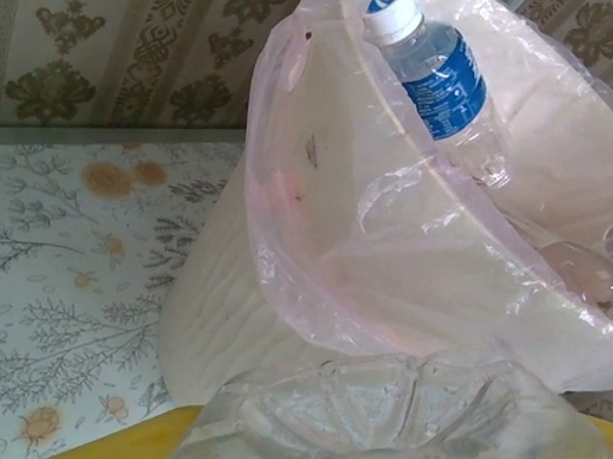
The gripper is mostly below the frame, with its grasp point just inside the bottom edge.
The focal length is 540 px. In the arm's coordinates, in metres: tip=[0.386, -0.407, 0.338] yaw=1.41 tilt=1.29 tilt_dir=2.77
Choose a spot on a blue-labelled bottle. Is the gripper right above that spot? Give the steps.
Blue-labelled bottle: at (438, 75)
Where the gripper would land: below the image
Offset right in the image ≈ 0.072 m
Offset up in the image ≈ 0.255 m
Image right, in the arm's axes = (cos(yaw), sin(yaw)) = (cos(1.41), sin(1.41)) = (0.160, 0.987)
Image up, in the arm's axes = (-sin(yaw), cos(yaw)) = (-0.987, 0.160)
Move = offset right · image right + offset up · image up = 0.072 · (0.160, 0.987) + 0.255 · (-0.987, 0.160) = (-0.240, 0.112) m
Goal = tip + move = (0.386, -0.407) + (-0.240, 0.112) = (0.146, -0.295) m
Distance to move = √((-0.240)² + 0.112²) = 0.265 m
Lined up (within 0.02 m)? 0.265 ≥ 0.02, so no
